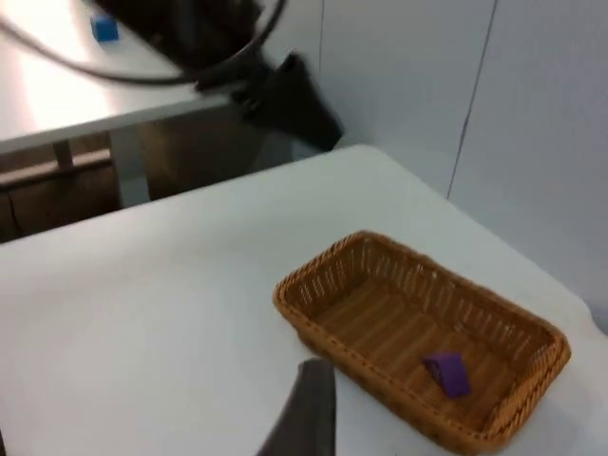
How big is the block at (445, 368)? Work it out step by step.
Actual size ≈ 5.0 cm
Opposite edges: (439, 353), (456, 396)
Size in pixels = √((456 − 439)² + (396 − 353)²) = 46 px
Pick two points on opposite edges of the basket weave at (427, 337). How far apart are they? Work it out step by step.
Actual size ≈ 30.3 cm
Opposite edges: (313, 259), (532, 410)
Size in pixels = √((532 − 313)² + (410 − 259)²) = 266 px
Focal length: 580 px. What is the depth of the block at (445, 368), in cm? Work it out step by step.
Distance = focal length × actual size ÷ size in pixels = 580 × 5.0 ÷ 46 = 63.0 cm
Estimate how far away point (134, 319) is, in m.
0.723
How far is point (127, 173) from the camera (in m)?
1.297
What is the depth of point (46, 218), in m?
2.165
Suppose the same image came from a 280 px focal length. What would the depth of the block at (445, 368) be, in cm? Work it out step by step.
Distance = focal length × actual size ÷ size in pixels = 280 × 5.0 ÷ 46 = 30.4 cm
